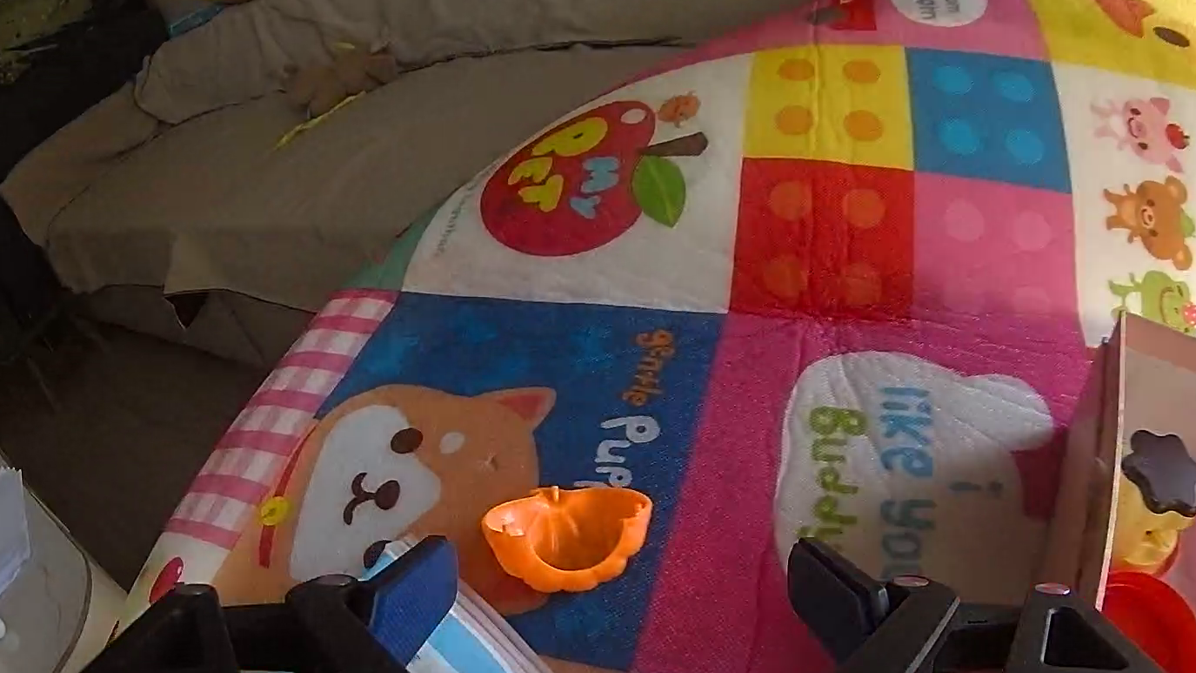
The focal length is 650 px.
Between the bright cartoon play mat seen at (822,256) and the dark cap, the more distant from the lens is the bright cartoon play mat.
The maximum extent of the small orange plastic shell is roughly 5.5 centimeters.
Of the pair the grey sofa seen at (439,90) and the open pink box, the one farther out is the grey sofa.
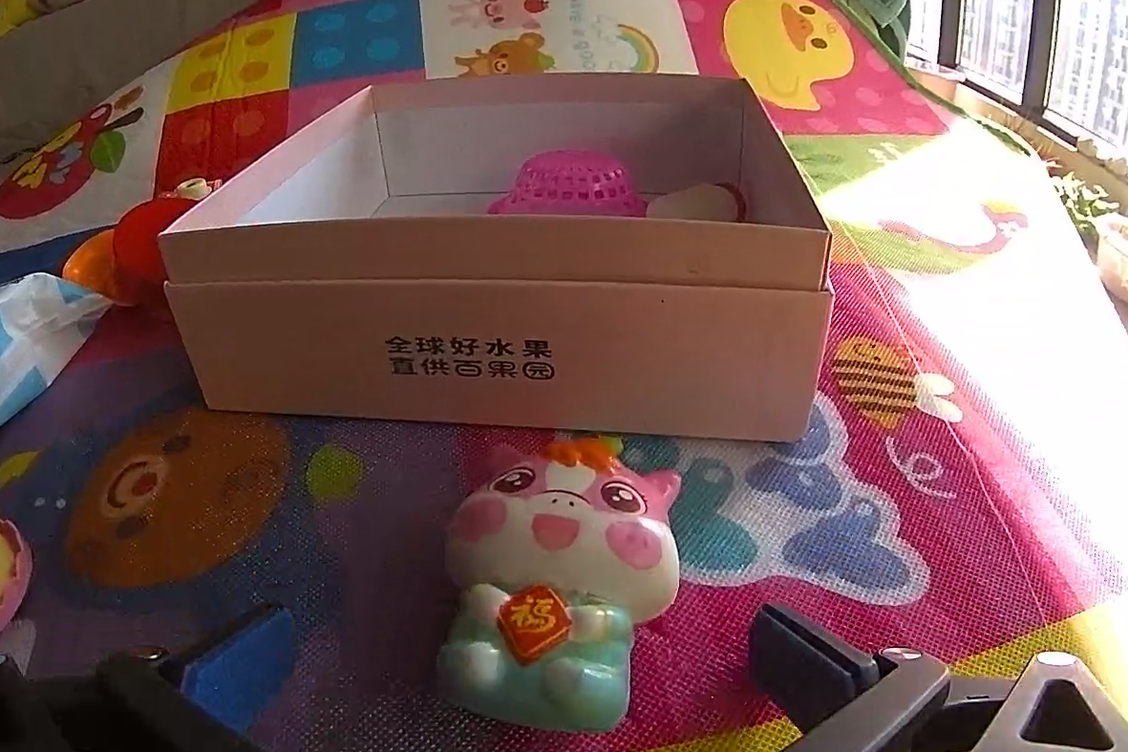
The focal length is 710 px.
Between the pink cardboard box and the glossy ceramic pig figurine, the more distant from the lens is the pink cardboard box.
